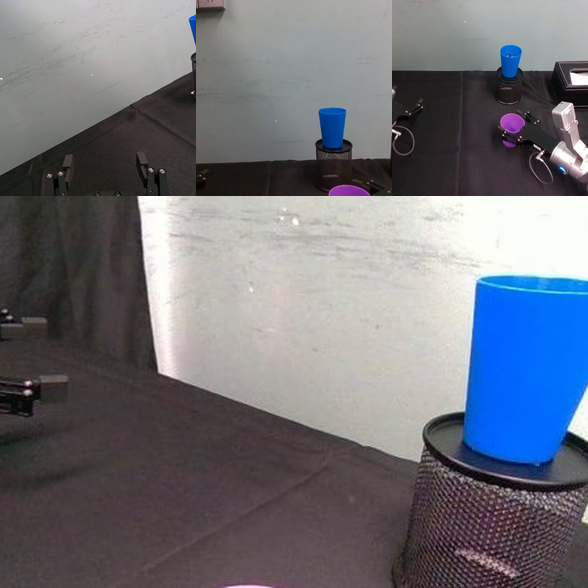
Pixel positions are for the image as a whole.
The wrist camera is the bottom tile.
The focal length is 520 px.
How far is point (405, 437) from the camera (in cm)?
79.5
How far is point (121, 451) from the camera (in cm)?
47.6
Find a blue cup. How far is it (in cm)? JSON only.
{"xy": [536, 366], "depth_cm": 22.5}
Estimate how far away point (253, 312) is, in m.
0.928
